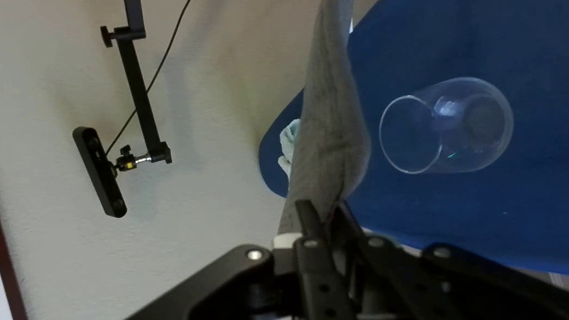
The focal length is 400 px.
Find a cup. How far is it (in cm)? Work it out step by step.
Location: (429, 137)
Opposite edges: (442, 82), (450, 172)
Apparent size = √((450 − 442)² + (172 − 82)²) = 90 px
True size ≈ 8.7 cm
Distance = focal length × true size ÷ apparent size = 400 × 8.7 ÷ 90 = 38.7 cm
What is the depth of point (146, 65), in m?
0.88
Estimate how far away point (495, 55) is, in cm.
38.6
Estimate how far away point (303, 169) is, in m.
0.19
